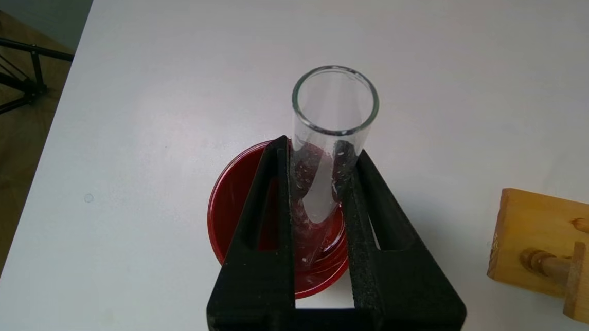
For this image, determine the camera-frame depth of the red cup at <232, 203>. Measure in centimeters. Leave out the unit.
18.6
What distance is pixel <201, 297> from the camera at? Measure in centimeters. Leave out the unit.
26.6
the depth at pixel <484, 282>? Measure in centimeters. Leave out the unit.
23.8
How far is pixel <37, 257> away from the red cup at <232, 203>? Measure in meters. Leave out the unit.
0.236
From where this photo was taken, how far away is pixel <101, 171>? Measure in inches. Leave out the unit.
11.7
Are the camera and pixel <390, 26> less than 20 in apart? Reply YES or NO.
YES
